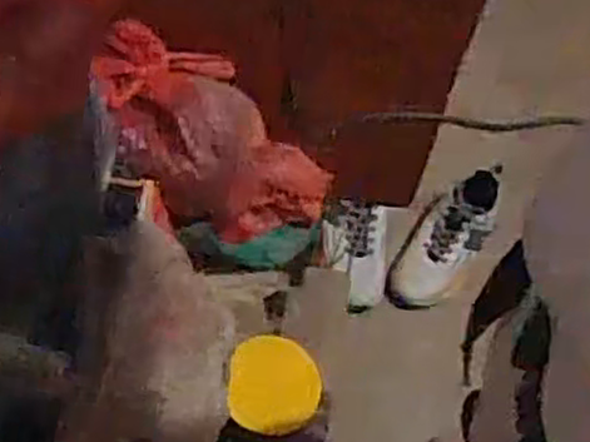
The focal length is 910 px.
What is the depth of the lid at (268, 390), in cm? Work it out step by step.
Edge pixels: (274, 334), (274, 435)
Real span ≈ 10.3 cm
Apparent span = 435 - 334 = 101 px
Depth = focal length * real span / apparent span = 910 * 10.3 / 101 = 92.8 cm
